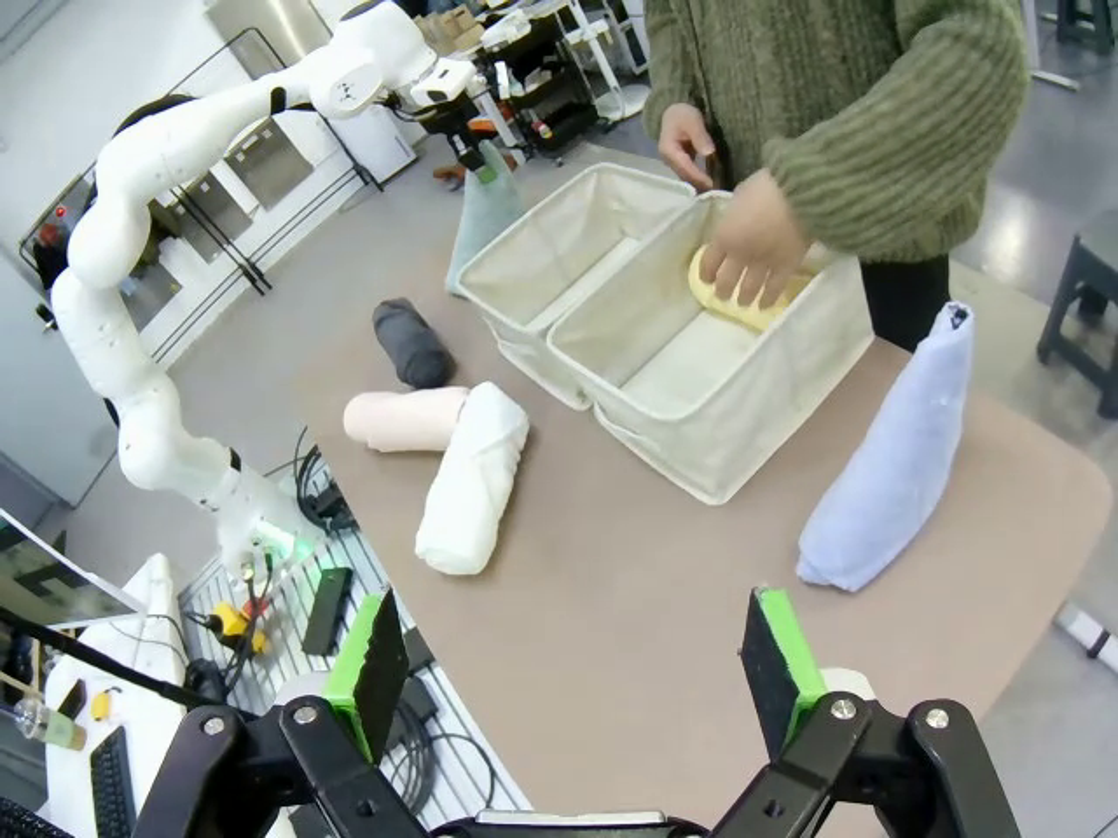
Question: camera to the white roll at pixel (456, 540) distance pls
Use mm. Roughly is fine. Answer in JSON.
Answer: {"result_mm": 650}

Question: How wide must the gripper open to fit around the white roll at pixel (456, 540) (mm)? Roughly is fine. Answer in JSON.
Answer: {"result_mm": 82}

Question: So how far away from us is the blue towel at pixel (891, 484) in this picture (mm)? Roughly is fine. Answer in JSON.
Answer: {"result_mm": 460}

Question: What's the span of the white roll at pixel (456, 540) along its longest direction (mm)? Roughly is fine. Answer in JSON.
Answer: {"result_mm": 219}

